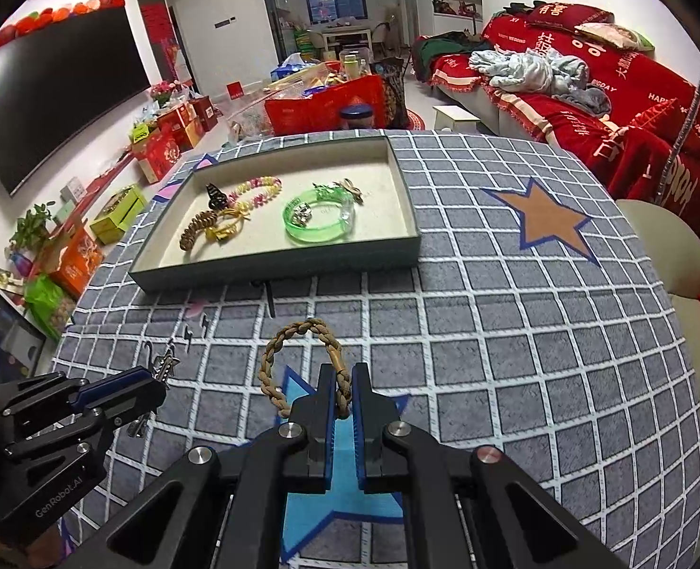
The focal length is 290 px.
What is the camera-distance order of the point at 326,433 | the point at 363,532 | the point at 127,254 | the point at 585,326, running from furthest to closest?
the point at 127,254, the point at 585,326, the point at 363,532, the point at 326,433

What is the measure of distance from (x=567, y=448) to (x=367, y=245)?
21.8 cm

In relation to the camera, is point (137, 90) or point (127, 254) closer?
point (127, 254)

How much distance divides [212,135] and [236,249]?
2.71 metres

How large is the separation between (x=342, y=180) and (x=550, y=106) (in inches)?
47.60

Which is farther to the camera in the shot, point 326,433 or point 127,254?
point 127,254

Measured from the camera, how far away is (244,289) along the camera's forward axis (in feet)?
0.84

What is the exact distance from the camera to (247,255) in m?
0.23

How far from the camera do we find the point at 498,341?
0.645 ft

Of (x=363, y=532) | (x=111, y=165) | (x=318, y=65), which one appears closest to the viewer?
(x=363, y=532)

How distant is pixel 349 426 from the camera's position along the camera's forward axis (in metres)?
0.17

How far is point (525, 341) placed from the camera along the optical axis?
0.634 ft

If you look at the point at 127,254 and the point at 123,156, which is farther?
the point at 123,156

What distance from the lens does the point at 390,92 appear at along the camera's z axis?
810mm

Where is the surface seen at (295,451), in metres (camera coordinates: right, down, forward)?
(-0.014, 0.044, 0.067)

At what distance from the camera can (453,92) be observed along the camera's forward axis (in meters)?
1.72

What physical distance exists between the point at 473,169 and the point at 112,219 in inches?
72.97

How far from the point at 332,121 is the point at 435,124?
124.0 centimetres

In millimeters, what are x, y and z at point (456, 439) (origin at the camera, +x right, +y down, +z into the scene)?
(69, 97, 158)

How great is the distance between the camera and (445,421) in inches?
6.53

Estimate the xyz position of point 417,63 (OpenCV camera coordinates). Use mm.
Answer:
(632, -2046, 2072)

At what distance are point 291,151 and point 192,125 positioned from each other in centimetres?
252.9

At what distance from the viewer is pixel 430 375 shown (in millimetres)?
188
